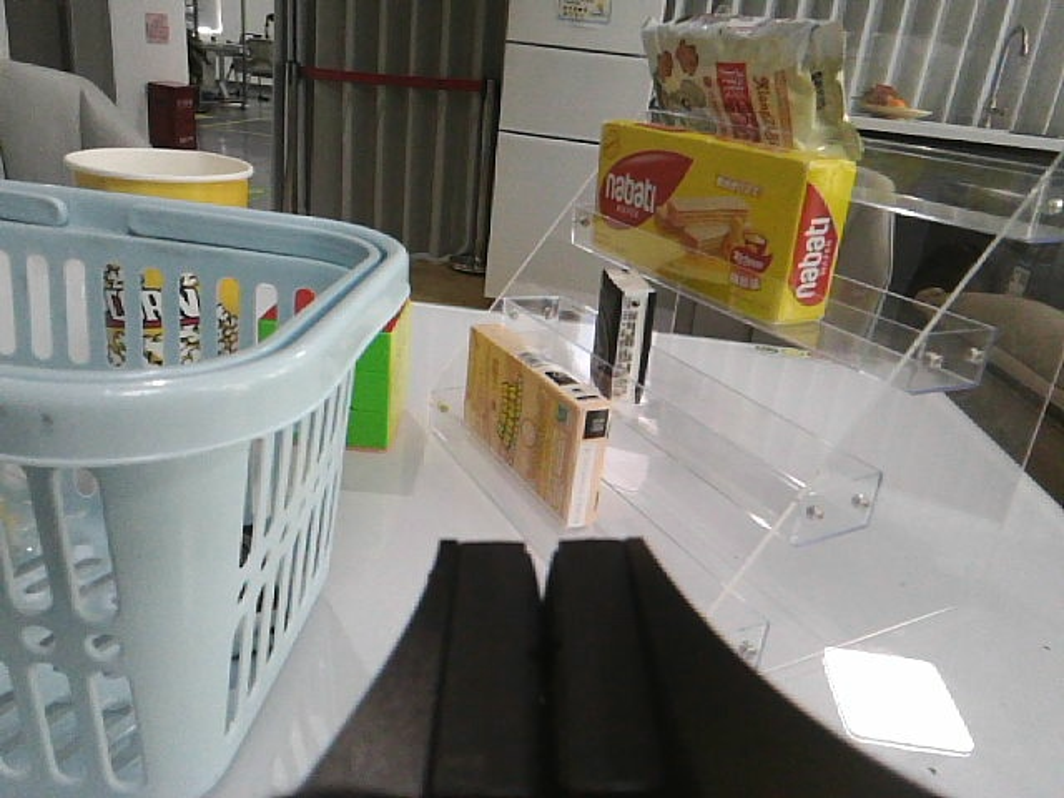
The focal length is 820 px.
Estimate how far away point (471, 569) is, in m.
0.11
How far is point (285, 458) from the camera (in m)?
0.29
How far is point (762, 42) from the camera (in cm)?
47.5
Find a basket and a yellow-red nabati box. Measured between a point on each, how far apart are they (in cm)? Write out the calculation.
Basket: pixel (172, 444), depth ≈ 20.6 cm
Yellow-red nabati box: pixel (737, 220), depth ≈ 47.3 cm
Difference across the image ≈ 23.6 cm
Depth difference = 47.3 − 20.6 = 26.7 cm
Distance = √(difference across the image² + depth difference²) = √(23.6² + 26.7²) = 35.6 cm
